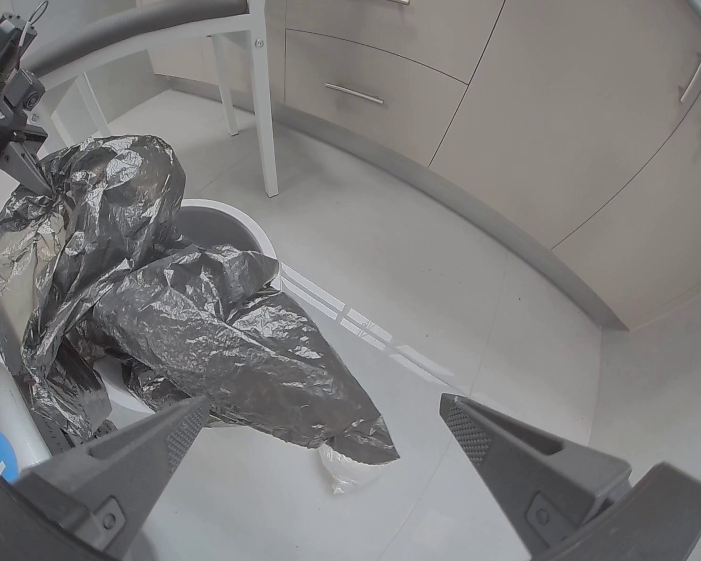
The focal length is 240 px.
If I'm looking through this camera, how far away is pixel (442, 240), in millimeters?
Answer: 615
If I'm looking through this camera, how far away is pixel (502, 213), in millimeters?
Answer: 545
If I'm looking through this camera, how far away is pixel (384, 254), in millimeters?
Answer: 557
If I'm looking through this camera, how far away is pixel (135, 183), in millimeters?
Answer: 122
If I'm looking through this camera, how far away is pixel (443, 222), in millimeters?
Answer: 647
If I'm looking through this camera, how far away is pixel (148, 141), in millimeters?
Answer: 138
